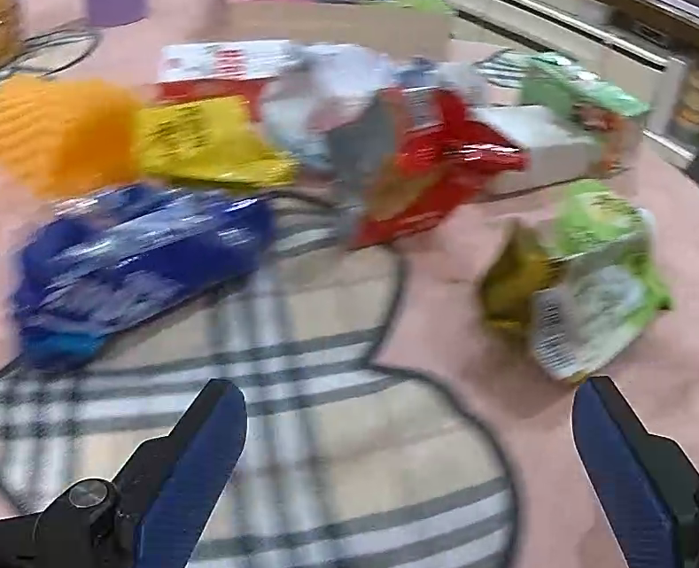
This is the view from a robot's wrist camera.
pixel (334, 459) camera depth (cm): 16
pixel (674, 264) z distance from camera (cm): 25
pixel (687, 440) observed depth (cm): 17
more remote of pixel (216, 101) and pixel (146, 224): pixel (216, 101)
pixel (216, 101) ↔ pixel (537, 435) distance (cm): 19
